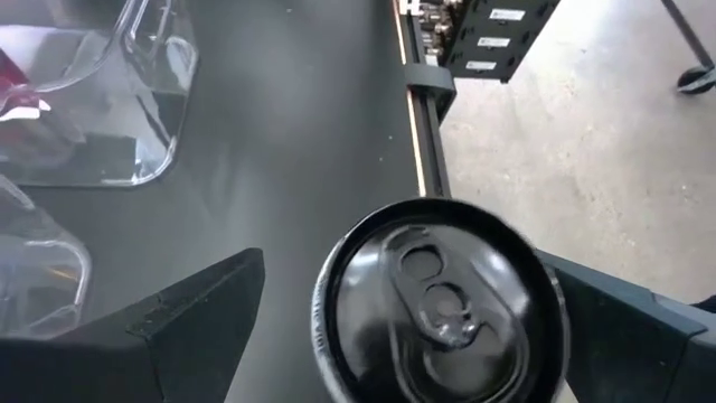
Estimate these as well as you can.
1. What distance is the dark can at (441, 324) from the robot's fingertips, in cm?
3.6 centimeters
